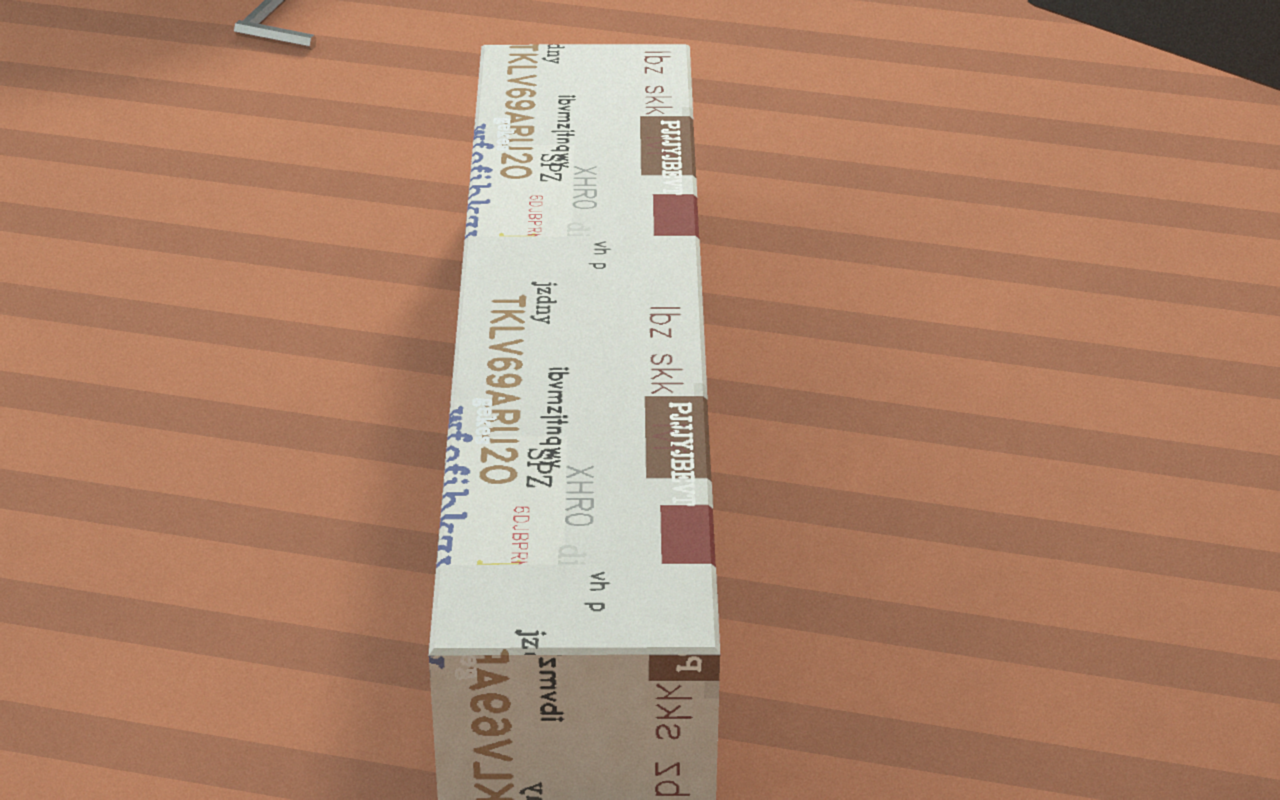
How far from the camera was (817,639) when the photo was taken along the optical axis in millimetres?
444

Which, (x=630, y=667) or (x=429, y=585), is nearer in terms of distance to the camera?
(x=630, y=667)

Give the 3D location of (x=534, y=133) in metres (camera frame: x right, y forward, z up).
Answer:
(-0.021, 0.511, 0.054)

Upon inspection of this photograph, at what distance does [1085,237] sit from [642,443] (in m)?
0.161

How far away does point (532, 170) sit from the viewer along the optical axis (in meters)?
0.499

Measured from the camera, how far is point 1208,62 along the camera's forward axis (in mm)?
443

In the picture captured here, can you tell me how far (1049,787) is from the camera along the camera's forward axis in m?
0.415

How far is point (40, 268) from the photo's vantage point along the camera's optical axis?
538 millimetres

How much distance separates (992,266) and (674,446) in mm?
137

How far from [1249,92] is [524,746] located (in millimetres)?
290

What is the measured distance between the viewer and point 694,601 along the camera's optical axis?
15.57 inches

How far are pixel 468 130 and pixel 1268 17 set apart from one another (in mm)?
214

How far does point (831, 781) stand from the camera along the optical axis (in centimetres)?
41.6

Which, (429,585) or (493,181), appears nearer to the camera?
(429,585)

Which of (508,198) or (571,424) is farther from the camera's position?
(508,198)

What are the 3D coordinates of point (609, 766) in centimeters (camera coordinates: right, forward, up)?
(-0.5, 40.1, -5.9)

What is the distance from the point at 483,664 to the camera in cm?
38.8
